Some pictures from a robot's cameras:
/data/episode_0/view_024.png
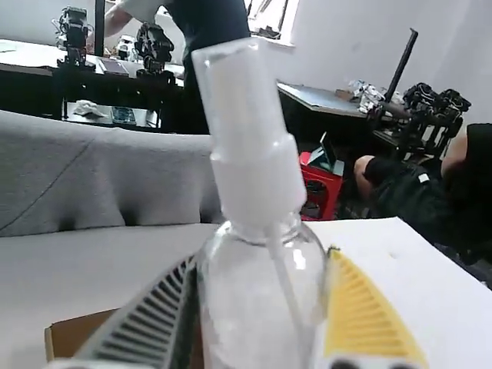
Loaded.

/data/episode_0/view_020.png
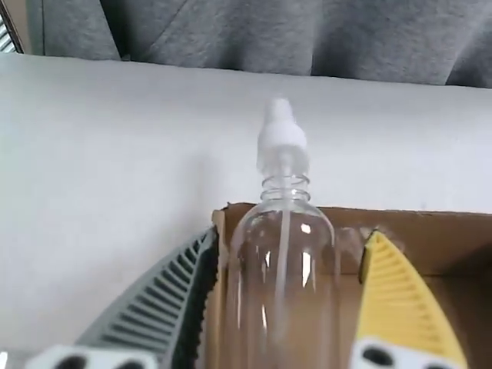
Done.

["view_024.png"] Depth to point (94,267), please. Approx. 0.487 m.
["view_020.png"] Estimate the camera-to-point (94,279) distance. Approx. 0.184 m.
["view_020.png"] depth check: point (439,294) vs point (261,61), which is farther Point (261,61).
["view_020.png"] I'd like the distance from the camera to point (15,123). Approx. 0.273 m.
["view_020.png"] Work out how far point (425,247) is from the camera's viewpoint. Approx. 0.182 m.
